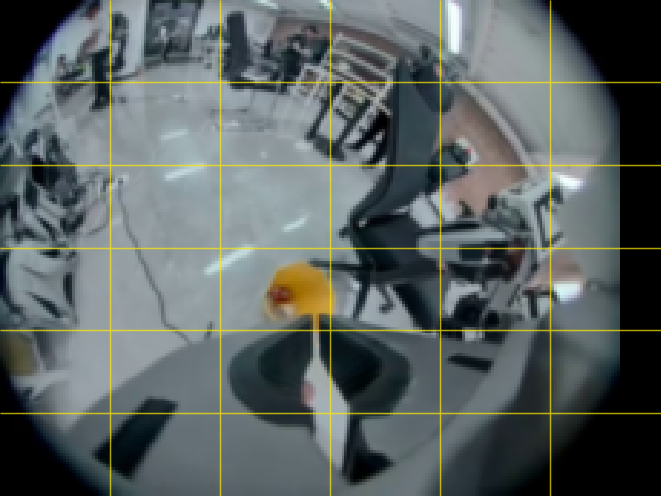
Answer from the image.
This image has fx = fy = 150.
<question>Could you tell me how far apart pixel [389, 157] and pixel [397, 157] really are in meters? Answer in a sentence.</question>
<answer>The vector from pixel [389, 157] to pixel [397, 157] has a length of 0.024 m.</answer>
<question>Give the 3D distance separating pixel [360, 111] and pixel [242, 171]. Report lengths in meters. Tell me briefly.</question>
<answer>distance from pixel [360, 111] to pixel [242, 171] is roughly 1.260 m</answer>
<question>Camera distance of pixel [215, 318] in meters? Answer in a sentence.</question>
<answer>Seen from the camera, pixel [215, 318] lies at a depth of 0.508 m.</answer>
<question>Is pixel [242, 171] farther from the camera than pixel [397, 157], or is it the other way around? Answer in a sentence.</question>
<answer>Ranking pixel [242, 171] and pixel [397, 157] by depth, the farther comes out as pixel [242, 171].</answer>
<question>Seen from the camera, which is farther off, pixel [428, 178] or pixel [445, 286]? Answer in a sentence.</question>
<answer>In terms of distance to the camera, between pixel [428, 178] and pixel [445, 286] the larger belongs to pixel [428, 178].</answer>
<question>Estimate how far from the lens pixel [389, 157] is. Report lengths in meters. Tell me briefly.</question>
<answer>The distance between the lens and pixel [389, 157] is 0.385 m.</answer>
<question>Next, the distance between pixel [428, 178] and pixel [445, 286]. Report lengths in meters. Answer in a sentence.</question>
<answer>Pixel [445, 286] lies at a distance from pixel [428, 178] of about 1.896 m.</answer>
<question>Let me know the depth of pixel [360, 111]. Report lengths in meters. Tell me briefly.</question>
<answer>The picture puts pixel [360, 111] at a depth of 1.101 m.</answer>
